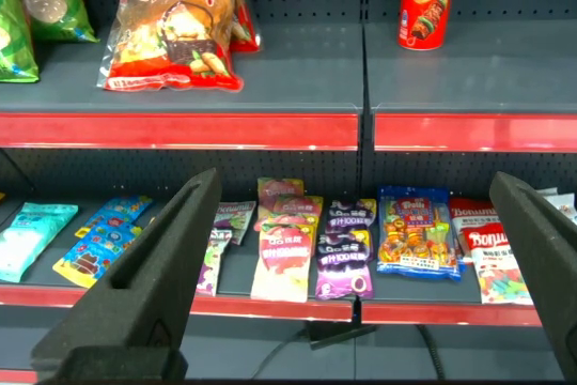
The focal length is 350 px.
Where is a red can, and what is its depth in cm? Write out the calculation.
Pixel: (423, 15)
Opposite edges: (400, 25), (446, 25)
Apparent size = 446 - 400 = 46 px
Actual size: about 6.2 cm
Distance = focal length * actual size / apparent size = 350 * 6.2 / 46 = 47.2 cm
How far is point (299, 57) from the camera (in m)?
0.49
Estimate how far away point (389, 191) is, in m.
0.81
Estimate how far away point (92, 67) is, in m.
0.49
